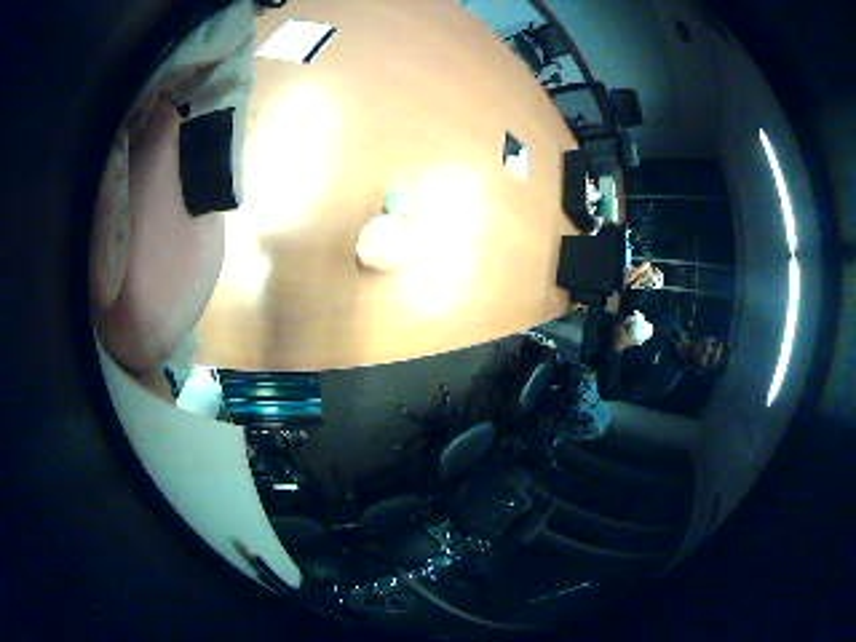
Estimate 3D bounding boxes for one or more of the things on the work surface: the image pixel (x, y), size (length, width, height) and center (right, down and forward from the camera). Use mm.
white round object: [383, 242], [96, 81, 88], [-93, -140, 345] mm

